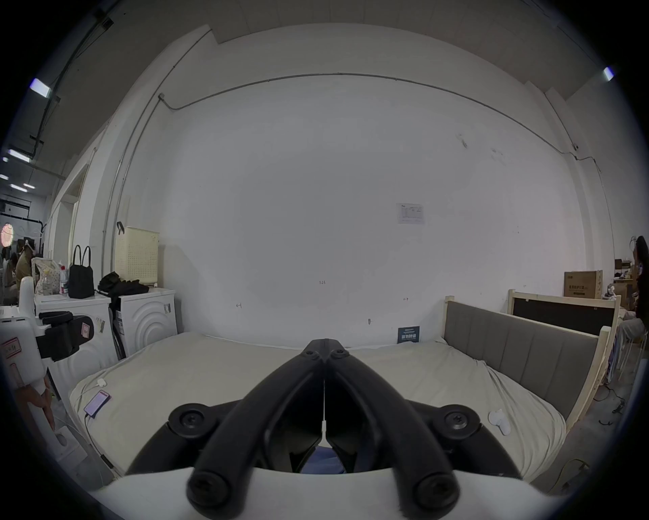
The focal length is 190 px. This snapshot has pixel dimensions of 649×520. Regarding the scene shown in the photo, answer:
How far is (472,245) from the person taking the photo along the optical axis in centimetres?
132.4

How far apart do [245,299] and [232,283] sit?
173mm

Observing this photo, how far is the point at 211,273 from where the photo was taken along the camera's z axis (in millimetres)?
1395

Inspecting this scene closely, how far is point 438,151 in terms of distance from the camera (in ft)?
4.55

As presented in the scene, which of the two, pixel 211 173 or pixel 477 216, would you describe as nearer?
pixel 477 216

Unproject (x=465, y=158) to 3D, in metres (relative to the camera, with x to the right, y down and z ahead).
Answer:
(1.379, -0.989, 1.374)

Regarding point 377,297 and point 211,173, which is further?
point 211,173

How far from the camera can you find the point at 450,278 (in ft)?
4.31

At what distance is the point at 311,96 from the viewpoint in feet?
4.81

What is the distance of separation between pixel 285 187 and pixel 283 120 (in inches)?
28.80

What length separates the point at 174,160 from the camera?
4.932 ft

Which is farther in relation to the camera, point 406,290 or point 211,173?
point 211,173

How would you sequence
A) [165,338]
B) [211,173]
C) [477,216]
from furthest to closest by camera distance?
[211,173] → [477,216] → [165,338]

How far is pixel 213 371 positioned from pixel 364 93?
2.57 meters

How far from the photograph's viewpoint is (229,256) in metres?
1.39

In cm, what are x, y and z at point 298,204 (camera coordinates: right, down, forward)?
(-19.3, -41.9, 139.5)

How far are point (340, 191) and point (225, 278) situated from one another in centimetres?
112.4

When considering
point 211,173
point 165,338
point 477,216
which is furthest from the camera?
point 211,173

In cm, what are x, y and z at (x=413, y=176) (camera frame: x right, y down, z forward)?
(73.7, -69.2, 138.1)

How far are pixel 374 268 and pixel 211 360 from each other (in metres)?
1.22

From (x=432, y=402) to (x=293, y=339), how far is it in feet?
3.34

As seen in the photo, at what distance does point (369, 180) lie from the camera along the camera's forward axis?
54.70 inches

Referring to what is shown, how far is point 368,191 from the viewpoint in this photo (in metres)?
1.38
